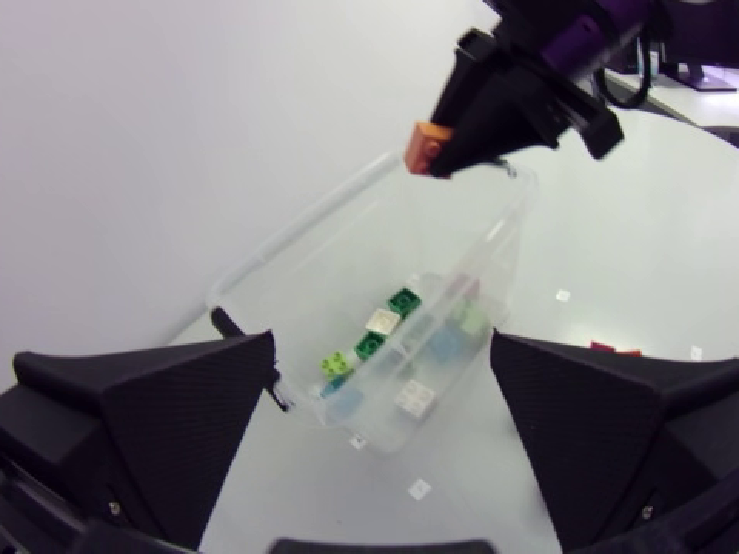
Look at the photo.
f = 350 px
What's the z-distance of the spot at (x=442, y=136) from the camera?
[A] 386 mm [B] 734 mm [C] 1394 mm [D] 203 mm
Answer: D
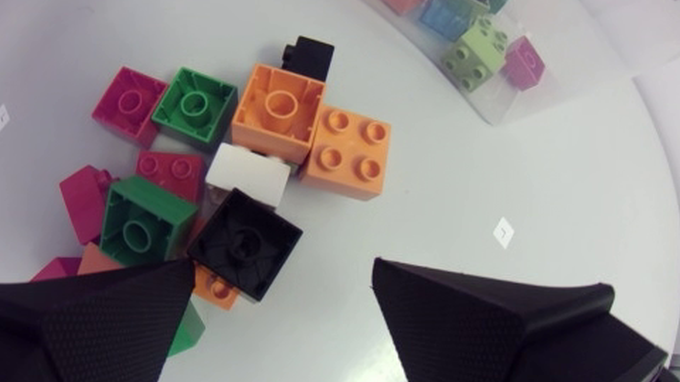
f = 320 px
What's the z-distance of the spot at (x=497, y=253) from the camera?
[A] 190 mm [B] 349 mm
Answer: A
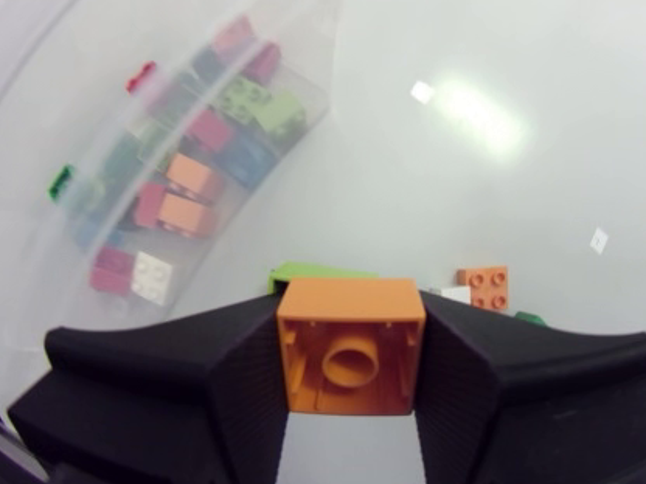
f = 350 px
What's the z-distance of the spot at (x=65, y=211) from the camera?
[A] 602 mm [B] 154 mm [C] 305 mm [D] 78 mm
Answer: D
